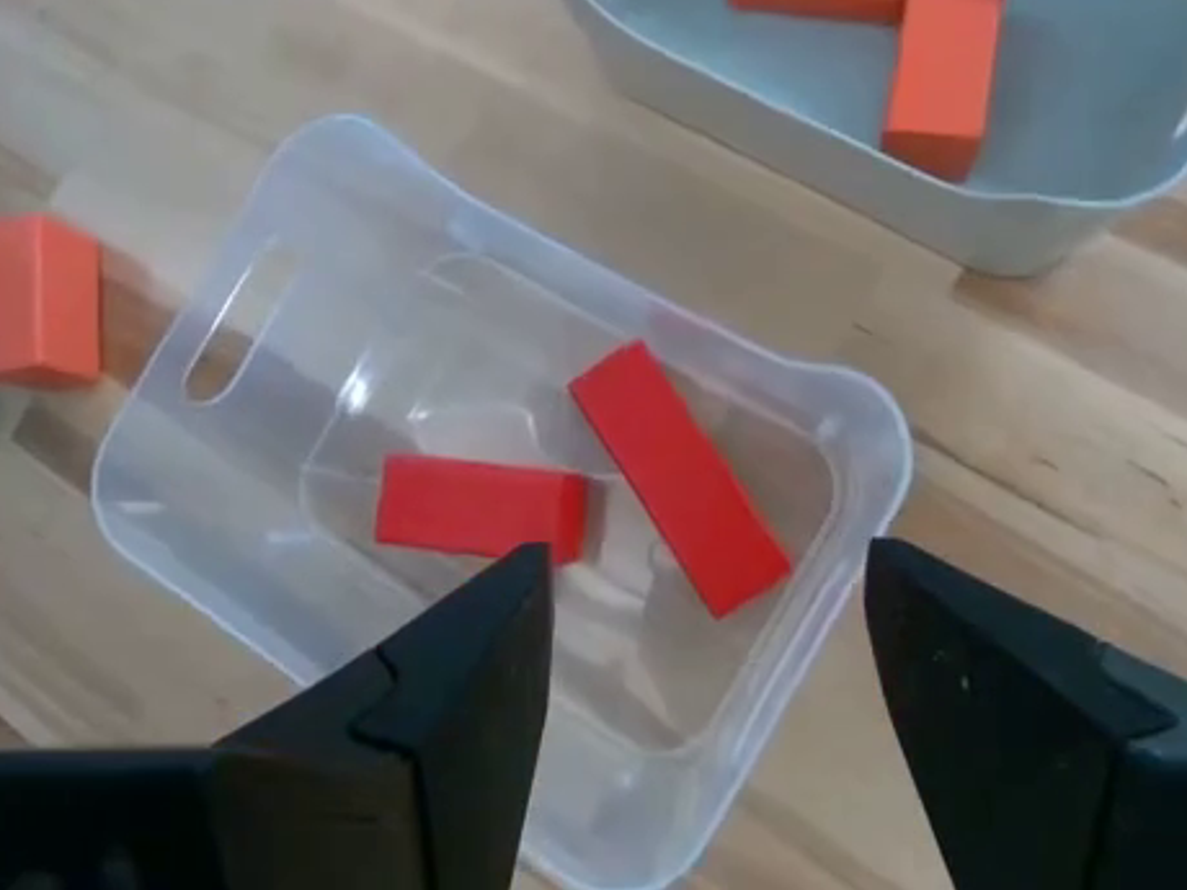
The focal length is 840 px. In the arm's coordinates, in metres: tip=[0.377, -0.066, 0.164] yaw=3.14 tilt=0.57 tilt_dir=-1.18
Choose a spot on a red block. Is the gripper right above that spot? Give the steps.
Red block: pixel (736, 561)
Going straight down, the gripper lands at: (793, 568)
Error right in the image ≈ -0.017 m
Error up in the image ≈ 0.002 m
Image right, in the arm's axes = (cos(yaw), sin(yaw)) = (cos(3.14), sin(3.14)) = (-1.000, 0.002)
Image up, in the arm's axes = (-sin(yaw), cos(yaw)) = (-0.002, -1.000)
Move = error right × image right + error up × image up = -0.017 × (-1.000, 0.002) + 0.002 × (-0.002, -1.000) = (0.017, -0.002) m
New position = tip + move = (0.377, -0.066) + (0.017, -0.002) = (0.394, -0.068) m
Distance to move = √(0.017² + (-0.002)²) = 0.017 m
Lined up (within 0.02 m)? 0.017 < 0.02, so yes
